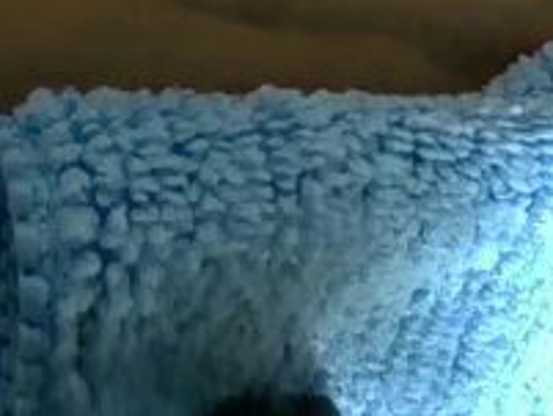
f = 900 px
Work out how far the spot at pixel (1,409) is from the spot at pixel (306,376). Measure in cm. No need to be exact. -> They're about 3 centimetres apart.
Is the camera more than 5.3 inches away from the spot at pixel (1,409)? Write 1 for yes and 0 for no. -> 0
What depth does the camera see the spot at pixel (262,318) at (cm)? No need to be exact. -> About 9 centimetres from the camera.
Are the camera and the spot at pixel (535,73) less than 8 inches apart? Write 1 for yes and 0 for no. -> 1
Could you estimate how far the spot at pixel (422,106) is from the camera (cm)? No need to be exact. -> It's 10 centimetres away.
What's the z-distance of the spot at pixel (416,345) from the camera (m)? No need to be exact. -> 0.10 metres, roughly.
